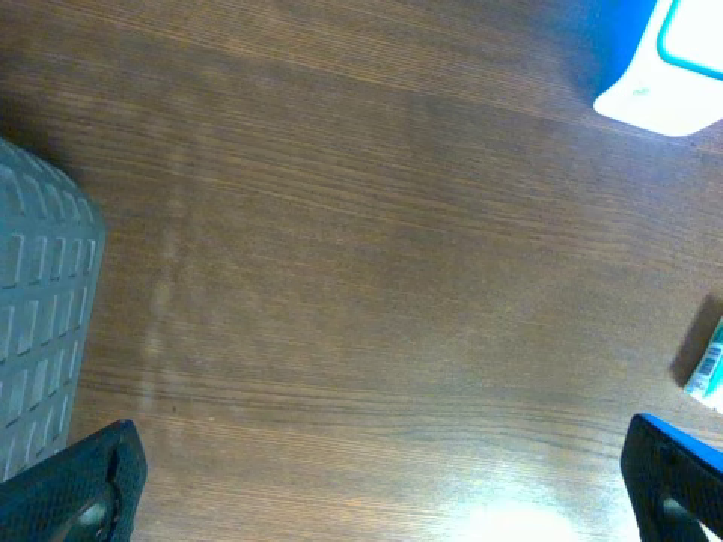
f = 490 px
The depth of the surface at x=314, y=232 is fifteen inches.
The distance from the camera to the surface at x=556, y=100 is fifteen inches.
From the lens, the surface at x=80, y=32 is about fifteen inches away.
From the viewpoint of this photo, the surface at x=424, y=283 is fifteen inches away.
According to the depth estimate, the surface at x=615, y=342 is sixteen inches from the camera.
